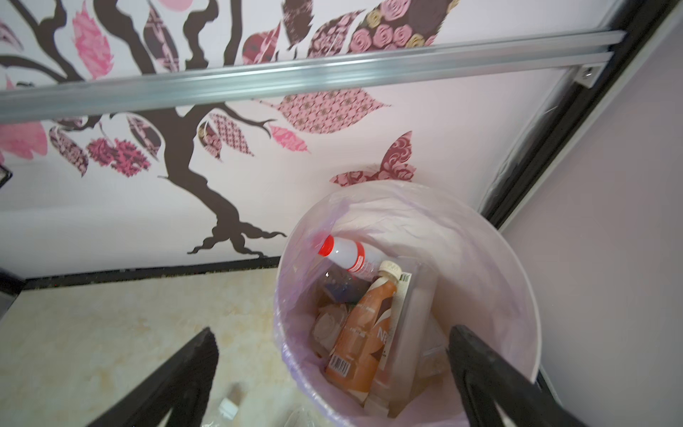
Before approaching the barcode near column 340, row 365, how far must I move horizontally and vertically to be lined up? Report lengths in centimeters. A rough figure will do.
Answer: right by 1 cm, then down by 20 cm
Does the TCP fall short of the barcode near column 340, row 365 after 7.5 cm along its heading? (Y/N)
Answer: Y
